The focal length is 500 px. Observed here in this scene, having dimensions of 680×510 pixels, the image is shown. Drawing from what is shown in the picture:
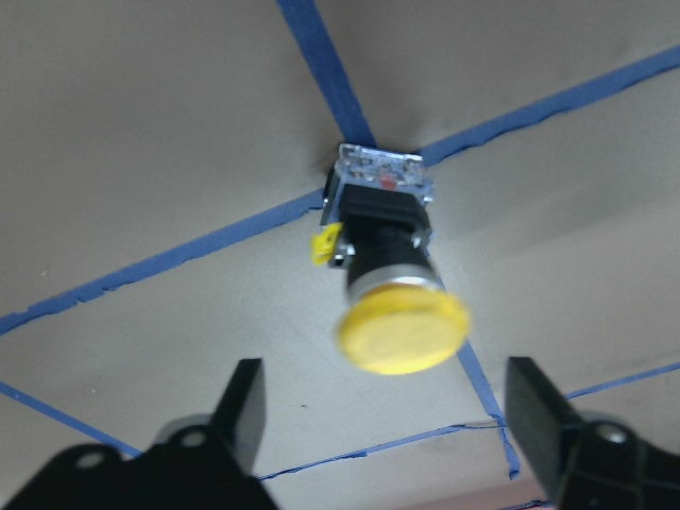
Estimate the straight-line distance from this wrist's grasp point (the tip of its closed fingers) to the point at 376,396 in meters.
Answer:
0.174

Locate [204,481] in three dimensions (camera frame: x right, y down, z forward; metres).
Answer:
(-0.024, 0.039, 0.084)

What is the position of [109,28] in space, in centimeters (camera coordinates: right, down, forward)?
(-7.1, -6.7, 14.7)

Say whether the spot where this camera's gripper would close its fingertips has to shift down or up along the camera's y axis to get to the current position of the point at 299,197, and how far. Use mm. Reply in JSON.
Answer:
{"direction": "up", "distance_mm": 61}

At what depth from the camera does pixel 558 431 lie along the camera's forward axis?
0.359 ft

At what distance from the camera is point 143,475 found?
9.9 centimetres

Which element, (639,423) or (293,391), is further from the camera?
(639,423)

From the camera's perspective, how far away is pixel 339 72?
164 millimetres

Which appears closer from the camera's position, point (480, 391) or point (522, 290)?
point (522, 290)

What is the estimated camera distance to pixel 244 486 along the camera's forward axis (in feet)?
0.265

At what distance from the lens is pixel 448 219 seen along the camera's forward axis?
0.708 ft

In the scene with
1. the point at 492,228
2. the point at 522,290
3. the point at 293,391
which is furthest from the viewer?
the point at 293,391

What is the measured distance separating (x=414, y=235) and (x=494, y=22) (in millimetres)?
72

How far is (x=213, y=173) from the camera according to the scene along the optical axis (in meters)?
0.188

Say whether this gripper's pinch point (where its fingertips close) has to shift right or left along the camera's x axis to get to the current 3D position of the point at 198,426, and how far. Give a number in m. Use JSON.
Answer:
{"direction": "left", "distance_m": 0.044}

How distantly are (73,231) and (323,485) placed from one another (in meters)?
0.322

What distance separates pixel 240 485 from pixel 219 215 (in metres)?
0.138

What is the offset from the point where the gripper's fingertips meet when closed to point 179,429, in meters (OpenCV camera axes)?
(-0.047, -0.002, -0.055)

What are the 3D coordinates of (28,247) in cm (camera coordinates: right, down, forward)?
(-13.3, -0.3, 20.6)

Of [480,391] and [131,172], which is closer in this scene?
[131,172]

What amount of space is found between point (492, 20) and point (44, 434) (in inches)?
13.83

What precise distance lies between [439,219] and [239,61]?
104 mm

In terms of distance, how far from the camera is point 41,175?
0.597 ft

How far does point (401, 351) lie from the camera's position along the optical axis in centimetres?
14.4

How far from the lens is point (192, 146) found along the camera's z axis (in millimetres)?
179

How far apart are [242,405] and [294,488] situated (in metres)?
0.352

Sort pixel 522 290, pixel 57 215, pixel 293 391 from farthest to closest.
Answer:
pixel 293 391 → pixel 522 290 → pixel 57 215
